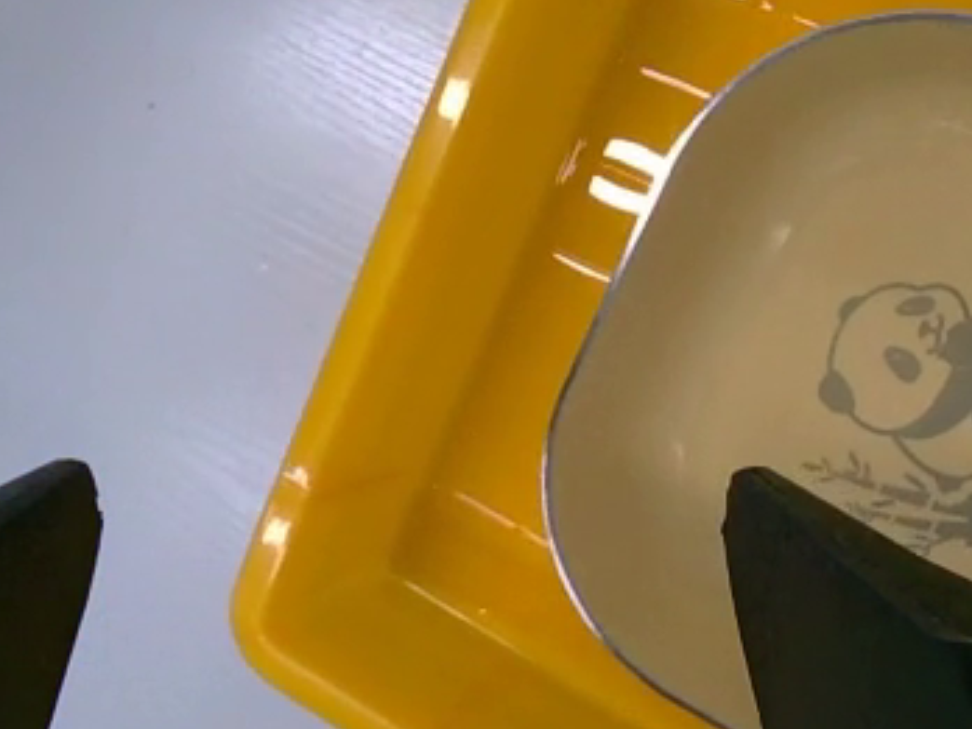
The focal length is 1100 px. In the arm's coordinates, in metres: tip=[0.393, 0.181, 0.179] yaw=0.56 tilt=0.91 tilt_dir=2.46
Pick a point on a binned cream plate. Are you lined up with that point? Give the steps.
Binned cream plate: at (967, 272)
Where the gripper would land if lowered straight down: (582, 428)
Gap right in the image ≈ 0.075 m
Gap up in the image ≈ 0.032 m
Image right, in the arm's axes = (cos(yaw), sin(yaw)) = (cos(0.56), sin(0.56)) = (0.847, 0.531)
Image up, in the arm's axes = (-sin(yaw), cos(yaw)) = (-0.531, 0.847)
Move = gap right × image right + gap up × image up = 0.075 × (0.847, 0.531) + 0.032 × (-0.531, 0.847) = (0.047, 0.067) m
Goal = tip + move = (0.393, 0.181) + (0.047, 0.067) = (0.440, 0.248) m
Length of the move = √(0.047² + 0.067²) = 0.082 m
Lined up (within 0.02 m)? 0.082 ≥ 0.02, so no
